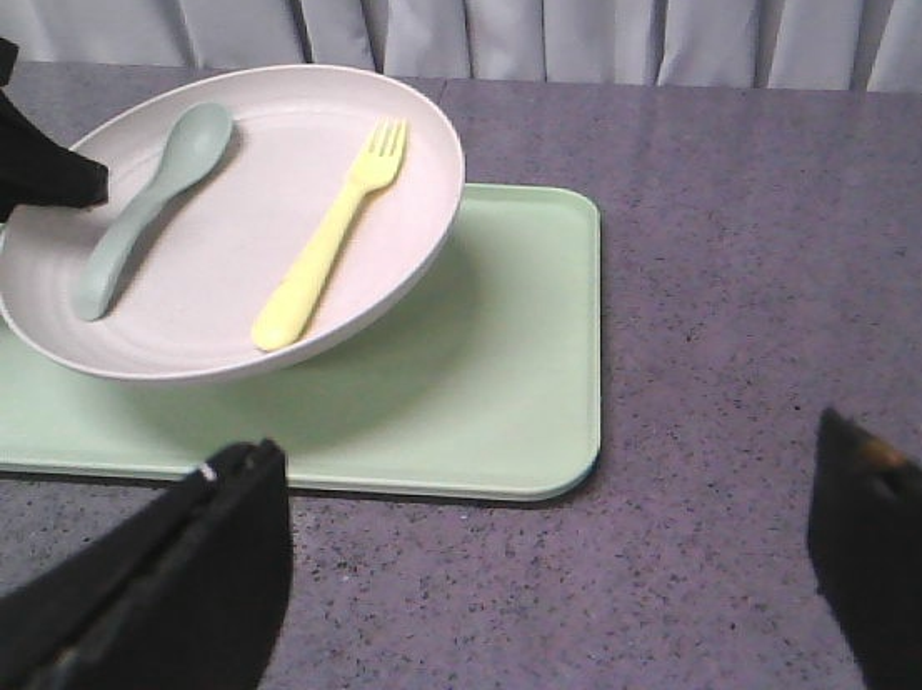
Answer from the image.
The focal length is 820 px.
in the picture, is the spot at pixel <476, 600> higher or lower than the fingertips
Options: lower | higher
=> lower
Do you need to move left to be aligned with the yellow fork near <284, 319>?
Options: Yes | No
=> Yes
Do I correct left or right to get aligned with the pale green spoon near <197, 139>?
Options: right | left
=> left
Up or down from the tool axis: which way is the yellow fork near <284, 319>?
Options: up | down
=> down
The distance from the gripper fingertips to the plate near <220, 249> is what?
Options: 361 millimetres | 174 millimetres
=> 361 millimetres
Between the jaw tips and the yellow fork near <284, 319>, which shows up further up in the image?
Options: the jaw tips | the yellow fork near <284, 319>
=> the yellow fork near <284, 319>
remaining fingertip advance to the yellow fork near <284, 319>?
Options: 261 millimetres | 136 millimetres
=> 261 millimetres
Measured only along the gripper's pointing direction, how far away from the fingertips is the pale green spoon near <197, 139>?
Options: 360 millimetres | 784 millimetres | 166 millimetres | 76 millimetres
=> 360 millimetres
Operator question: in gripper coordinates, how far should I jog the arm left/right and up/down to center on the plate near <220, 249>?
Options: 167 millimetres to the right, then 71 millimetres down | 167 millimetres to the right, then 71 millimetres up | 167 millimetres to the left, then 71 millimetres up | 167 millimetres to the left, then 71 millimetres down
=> 167 millimetres to the left, then 71 millimetres down
